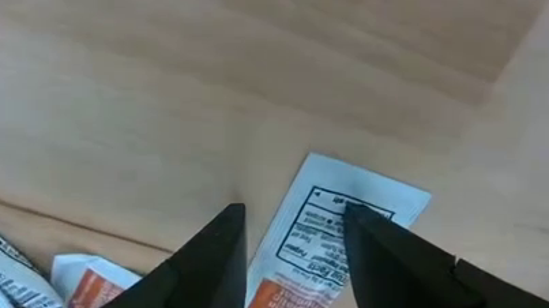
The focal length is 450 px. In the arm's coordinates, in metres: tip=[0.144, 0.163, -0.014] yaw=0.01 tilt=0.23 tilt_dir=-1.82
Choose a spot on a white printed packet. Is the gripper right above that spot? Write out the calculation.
White printed packet: at (299, 269)
Where the gripper would land: (307, 222)
Error right in the image ~ -0.001 m
Error up in the image ~ -0.017 m
Image right, in the arm's axes = (cos(yaw), sin(yaw)) = (cos(0.01), sin(0.01)) = (1.000, 0.010)
Image up, in the arm's axes = (-sin(yaw), cos(yaw)) = (-0.010, 1.000)
Move = error right * image right + error up * image up = -0.001 * (1.000, 0.010) + (-0.017) * (-0.010, 1.000) = (-0.001, -0.017) m
New position = tip + move = (0.144, 0.163) + (-0.001, -0.017) = (0.143, 0.146) m
Distance to move = sqrt((-0.001)**2 + (-0.017)**2) = 0.017 m
Lined up (within 0.02 m)? 0.017 < 0.02, so yes
